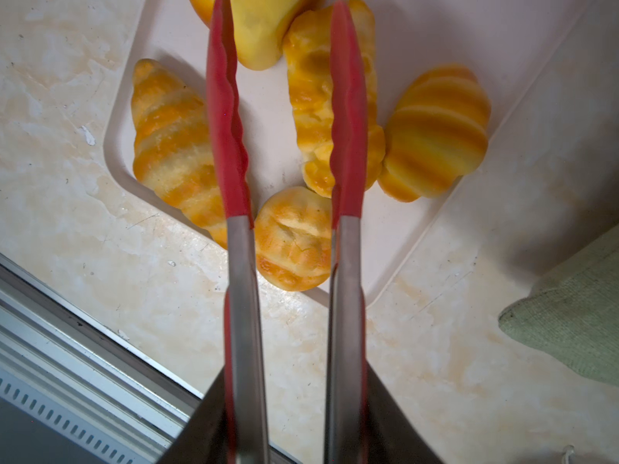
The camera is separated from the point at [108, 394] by 28.7 cm.
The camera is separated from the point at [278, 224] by 19.0 cm.
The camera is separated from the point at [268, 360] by 27.6 cm.
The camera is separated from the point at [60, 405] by 28.8 cm.
